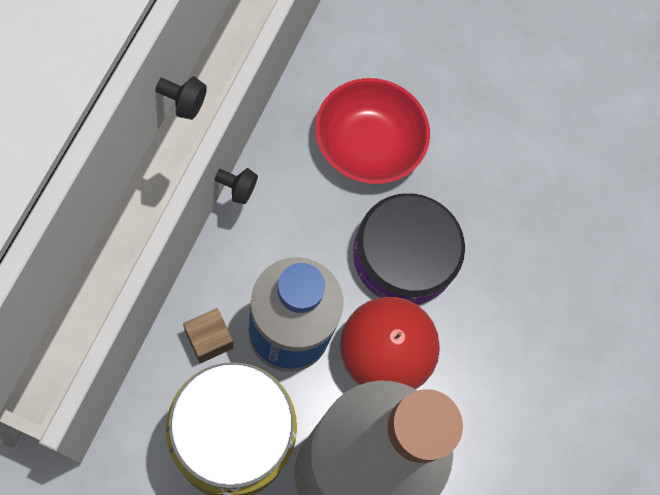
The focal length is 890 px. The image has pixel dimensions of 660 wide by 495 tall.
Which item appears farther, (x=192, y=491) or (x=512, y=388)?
(x=512, y=388)

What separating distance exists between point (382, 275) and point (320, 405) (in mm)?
110

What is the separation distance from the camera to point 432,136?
76.2 cm

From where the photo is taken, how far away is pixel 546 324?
72.1 centimetres

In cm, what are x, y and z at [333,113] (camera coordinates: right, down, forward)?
(0.3, -11.1, 74.6)

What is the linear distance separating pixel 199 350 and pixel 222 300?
0.182 ft

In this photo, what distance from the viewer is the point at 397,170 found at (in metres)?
0.736

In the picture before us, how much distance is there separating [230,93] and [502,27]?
11.52 inches

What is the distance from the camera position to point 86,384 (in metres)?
0.565

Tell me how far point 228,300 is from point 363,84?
213 mm

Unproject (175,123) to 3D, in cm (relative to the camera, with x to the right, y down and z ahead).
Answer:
(-12.6, -10.2, 73.1)

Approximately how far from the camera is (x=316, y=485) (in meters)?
0.528

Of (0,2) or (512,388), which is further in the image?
(512,388)

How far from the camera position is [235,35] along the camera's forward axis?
0.762m

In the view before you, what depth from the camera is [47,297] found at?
0.537 meters

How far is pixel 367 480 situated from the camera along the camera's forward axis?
454 mm

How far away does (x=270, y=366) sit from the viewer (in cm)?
68.4

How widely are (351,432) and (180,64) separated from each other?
0.280m

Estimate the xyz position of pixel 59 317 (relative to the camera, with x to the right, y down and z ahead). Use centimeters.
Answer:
(-20.5, 5.3, 67.2)

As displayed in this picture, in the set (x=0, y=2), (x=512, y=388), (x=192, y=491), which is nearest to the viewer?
(x=0, y=2)

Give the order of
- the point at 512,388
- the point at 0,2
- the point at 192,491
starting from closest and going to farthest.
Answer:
the point at 0,2
the point at 192,491
the point at 512,388

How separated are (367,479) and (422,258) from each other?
0.871 ft
